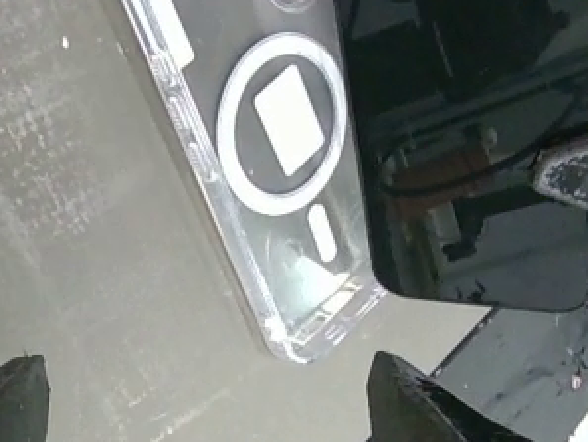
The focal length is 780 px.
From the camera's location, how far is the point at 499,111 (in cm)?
22.1

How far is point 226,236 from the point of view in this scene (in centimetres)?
23.8

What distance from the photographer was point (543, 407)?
0.40 metres

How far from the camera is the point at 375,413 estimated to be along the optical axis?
142mm

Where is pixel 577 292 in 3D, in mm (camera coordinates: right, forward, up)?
(86, 249, -22)

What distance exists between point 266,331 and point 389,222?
0.05 m

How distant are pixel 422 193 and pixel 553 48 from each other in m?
0.06

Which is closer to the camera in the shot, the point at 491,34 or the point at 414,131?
the point at 491,34

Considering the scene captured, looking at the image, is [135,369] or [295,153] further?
[295,153]

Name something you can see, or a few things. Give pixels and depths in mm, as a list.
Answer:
- case (250, 98): 235 mm

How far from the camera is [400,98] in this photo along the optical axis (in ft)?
0.75

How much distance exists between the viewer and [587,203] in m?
0.22

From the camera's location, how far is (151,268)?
0.22m

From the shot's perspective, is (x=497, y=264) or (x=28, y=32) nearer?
(x=28, y=32)

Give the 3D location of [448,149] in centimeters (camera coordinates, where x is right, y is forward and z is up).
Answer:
(4.4, 23.2, 2.0)

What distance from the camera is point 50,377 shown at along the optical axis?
201mm

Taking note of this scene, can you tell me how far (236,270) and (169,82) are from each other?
64 mm

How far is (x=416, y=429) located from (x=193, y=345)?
131 millimetres
